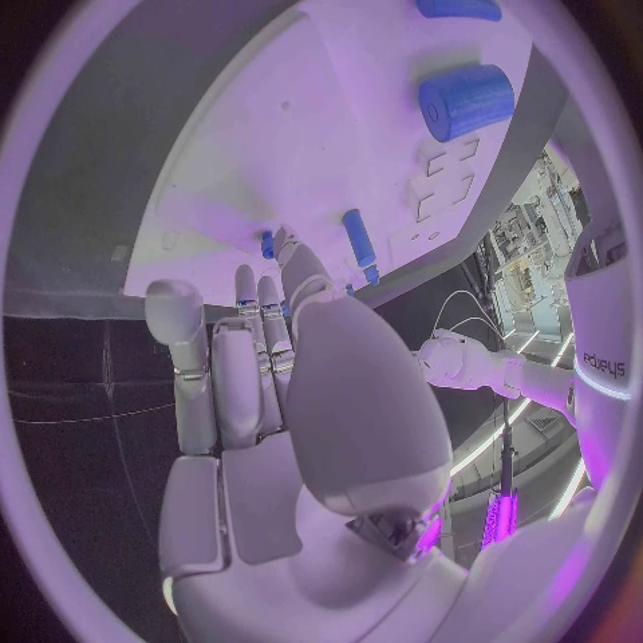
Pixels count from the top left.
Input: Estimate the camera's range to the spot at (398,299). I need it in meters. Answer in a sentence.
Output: The spot at (398,299) appears at a camera distance of 0.756 meters.
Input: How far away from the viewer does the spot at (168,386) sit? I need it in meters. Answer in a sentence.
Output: From where the picture was taken, the spot at (168,386) is about 0.538 meters away.
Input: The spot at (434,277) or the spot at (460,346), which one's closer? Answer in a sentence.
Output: Between the spot at (460,346) and the spot at (434,277), the one closer to the camera is the spot at (460,346).
